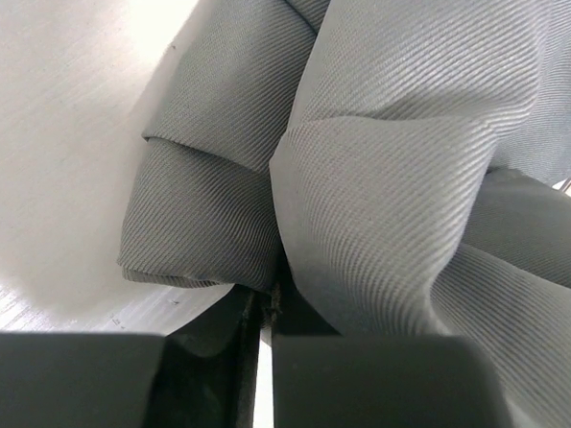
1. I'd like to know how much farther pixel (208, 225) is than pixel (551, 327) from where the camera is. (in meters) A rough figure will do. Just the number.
0.02
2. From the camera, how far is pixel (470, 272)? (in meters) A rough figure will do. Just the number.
0.10
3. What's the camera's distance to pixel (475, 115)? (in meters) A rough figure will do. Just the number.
0.08
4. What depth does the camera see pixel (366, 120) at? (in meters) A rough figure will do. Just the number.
0.09
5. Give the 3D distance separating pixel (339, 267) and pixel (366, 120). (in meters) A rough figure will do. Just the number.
0.03
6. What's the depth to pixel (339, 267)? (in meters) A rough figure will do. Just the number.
0.09
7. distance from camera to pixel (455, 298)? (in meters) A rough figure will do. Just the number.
0.10
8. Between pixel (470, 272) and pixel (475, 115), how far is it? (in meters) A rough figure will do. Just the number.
0.04
